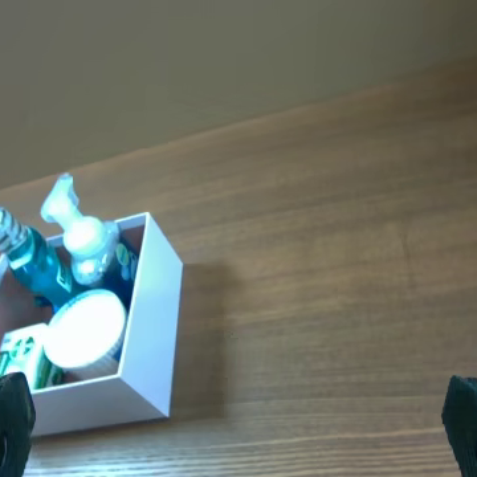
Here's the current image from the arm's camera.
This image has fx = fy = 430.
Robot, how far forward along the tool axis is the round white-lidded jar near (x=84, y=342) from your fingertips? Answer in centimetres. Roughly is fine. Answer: 24 centimeters
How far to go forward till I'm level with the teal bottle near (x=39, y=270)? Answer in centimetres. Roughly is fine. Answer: 29 centimeters
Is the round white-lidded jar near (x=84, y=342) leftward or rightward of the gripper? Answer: left
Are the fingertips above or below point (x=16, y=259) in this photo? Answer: below
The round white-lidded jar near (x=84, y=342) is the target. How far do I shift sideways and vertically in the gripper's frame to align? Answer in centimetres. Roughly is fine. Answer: left 15 centimeters, then down 18 centimeters
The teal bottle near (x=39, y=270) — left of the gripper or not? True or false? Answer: true
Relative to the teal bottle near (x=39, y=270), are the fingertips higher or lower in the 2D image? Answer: lower
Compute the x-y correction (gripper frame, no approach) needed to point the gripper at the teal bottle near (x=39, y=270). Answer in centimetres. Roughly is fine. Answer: left 20 centimeters, then down 13 centimeters
